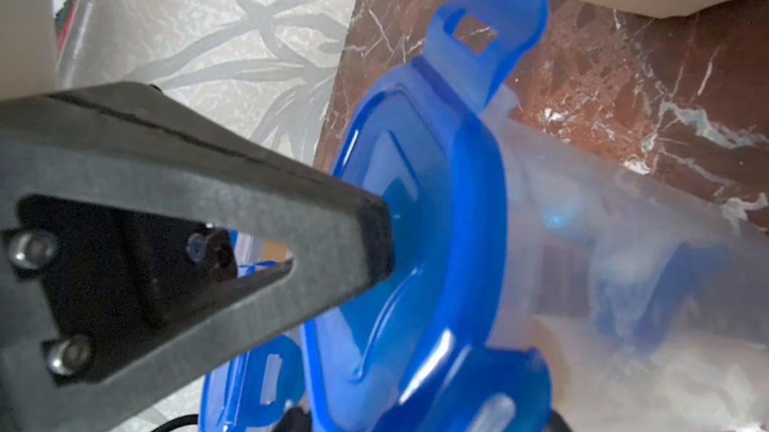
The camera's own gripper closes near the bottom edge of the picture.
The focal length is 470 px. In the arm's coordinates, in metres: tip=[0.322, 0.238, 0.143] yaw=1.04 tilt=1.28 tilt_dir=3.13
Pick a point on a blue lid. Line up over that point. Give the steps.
Blue lid: at (414, 244)
Spot straight below the gripper: (418, 426)
Offset right in the picture ≈ 0.016 m
Offset up in the picture ≈ 0.029 m
Picture right, in the arm's axes = (cos(yaw), sin(yaw)) = (cos(1.04), sin(1.04)) = (0.506, 0.862)
Picture up, in the arm's axes = (-sin(yaw), cos(yaw)) = (-0.862, 0.506)
Move = offset right × picture right + offset up × picture up = 0.016 × (0.506, 0.862) + 0.029 × (-0.862, 0.506) = (-0.017, 0.028) m
Goal = tip + move = (0.322, 0.238) + (-0.017, 0.028) = (0.305, 0.266) m
Distance to move = √((-0.017)² + 0.028²) = 0.033 m
Lined up before the move (within 0.02 m)? 0.033 ≥ 0.02, so no
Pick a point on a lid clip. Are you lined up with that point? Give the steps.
Lid clip: at (486, 426)
Spot straight below the gripper: (418, 426)
Offset right in the picture ≈ 0.021 m
Offset up in the picture ≈ 0.000 m
Picture right, in the arm's axes = (cos(yaw), sin(yaw)) = (cos(1.04), sin(1.04)) = (0.506, 0.862)
Picture up, in the arm's axes = (-sin(yaw), cos(yaw)) = (-0.862, 0.506)
Move = offset right × picture right + offset up × picture up = 0.021 × (0.506, 0.862) + 0.000 × (-0.862, 0.506) = (0.011, 0.018) m
Goal = tip + move = (0.322, 0.238) + (0.011, 0.018) = (0.333, 0.256) m
Distance to move = √(0.011² + 0.018²) = 0.021 m
Lined up (within 0.02 m)? 0.021 ≥ 0.02, so no
